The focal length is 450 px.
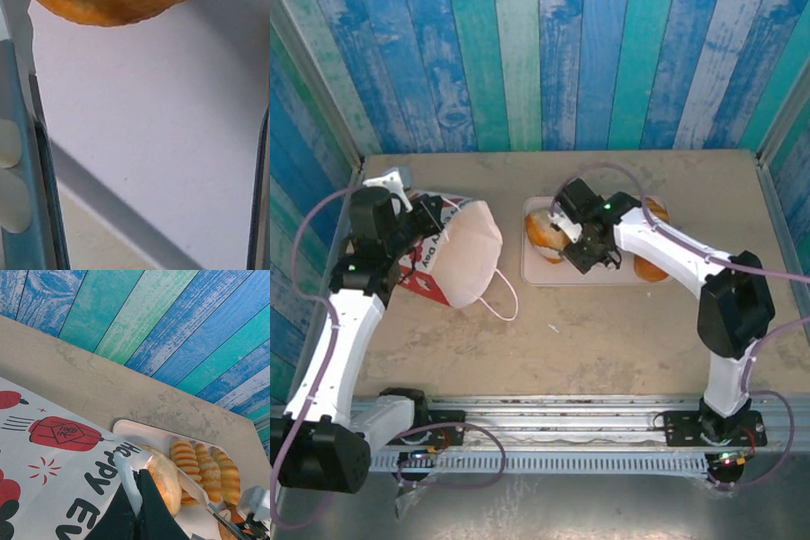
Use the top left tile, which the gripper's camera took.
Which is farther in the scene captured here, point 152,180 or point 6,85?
point 152,180

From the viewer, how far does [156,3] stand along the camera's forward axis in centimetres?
13.6

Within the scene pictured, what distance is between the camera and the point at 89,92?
0.191 meters

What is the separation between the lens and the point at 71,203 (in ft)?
0.662

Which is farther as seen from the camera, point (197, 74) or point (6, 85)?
point (197, 74)

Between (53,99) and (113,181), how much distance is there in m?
0.044

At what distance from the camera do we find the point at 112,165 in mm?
198

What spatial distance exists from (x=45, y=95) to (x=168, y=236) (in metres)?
0.084

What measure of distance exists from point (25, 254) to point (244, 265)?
0.158m

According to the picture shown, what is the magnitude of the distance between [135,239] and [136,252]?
0.034ft

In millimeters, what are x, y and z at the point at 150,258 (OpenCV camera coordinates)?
(7, 54, 197)

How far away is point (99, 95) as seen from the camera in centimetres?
19.1

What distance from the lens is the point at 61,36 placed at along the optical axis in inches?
7.28

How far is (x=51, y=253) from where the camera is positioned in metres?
0.080

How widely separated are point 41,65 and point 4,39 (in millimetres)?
96

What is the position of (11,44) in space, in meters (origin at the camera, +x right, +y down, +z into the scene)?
(-0.025, -0.018, 0.092)

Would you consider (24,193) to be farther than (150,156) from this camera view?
No

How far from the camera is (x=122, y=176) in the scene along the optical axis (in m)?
0.199

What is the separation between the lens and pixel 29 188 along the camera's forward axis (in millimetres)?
82

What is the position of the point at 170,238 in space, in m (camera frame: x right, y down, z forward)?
(0.016, 0.047, 0.207)

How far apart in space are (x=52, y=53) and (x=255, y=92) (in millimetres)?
89
